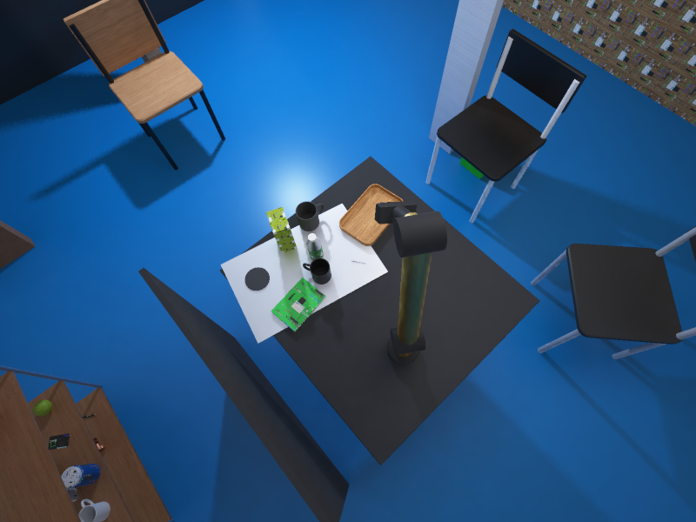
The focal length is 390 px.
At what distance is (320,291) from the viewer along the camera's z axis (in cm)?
149.0

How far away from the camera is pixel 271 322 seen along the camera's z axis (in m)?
1.464

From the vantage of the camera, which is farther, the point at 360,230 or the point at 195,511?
the point at 195,511

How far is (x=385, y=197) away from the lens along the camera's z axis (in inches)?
65.64

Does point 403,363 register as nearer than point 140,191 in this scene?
Yes

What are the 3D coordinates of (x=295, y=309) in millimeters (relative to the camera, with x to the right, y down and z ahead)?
(-197, 180, 1465)

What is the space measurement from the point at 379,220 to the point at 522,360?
138.8 centimetres

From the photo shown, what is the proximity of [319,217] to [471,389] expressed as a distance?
1.187 metres

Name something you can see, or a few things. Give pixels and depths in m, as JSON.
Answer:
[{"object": "book", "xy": [298, 304], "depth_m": 1.473}, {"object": "mug", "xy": [319, 270], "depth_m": 1.539}, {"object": "bottle", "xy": [314, 247], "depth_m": 1.449}, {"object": "box", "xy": [281, 230], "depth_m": 1.423}]

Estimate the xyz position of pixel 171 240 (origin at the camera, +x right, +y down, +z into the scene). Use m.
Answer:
(-1.090, -0.126, 2.426)

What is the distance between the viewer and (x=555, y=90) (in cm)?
186.1

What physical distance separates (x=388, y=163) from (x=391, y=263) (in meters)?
1.253

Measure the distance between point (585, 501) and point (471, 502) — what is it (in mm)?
522

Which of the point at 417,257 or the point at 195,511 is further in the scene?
the point at 195,511

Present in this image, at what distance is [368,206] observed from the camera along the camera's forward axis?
165.1 centimetres

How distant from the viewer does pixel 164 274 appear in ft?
7.657

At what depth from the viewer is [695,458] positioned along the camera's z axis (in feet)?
6.075

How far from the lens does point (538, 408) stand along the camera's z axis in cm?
196.4
